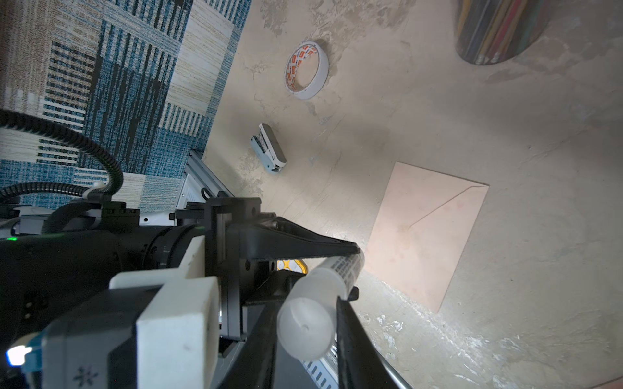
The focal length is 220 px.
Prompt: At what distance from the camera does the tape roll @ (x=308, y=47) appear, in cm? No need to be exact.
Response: It's 41 cm away.

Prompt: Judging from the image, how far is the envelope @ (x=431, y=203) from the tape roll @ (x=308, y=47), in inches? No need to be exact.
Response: 13 in

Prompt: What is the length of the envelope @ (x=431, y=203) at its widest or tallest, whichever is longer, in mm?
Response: Estimated 161 mm.

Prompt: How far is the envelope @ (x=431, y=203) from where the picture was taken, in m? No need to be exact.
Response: 0.29 m, roughly.

